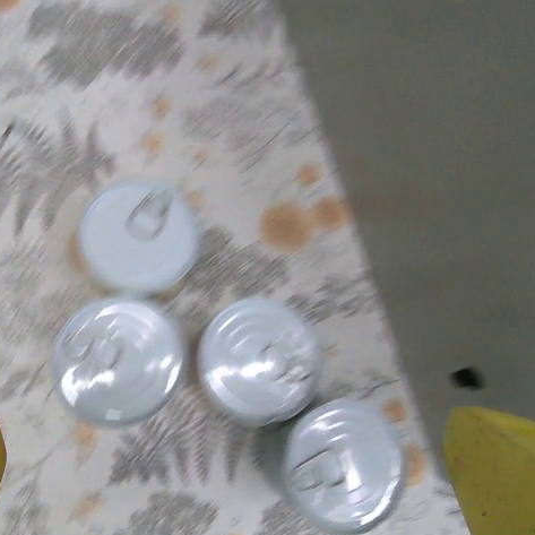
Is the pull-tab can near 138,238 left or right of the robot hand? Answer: left
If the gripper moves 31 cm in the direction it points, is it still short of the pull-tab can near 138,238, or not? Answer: no
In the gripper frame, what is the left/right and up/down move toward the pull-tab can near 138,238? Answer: 4.9 cm to the left; 2.8 cm down
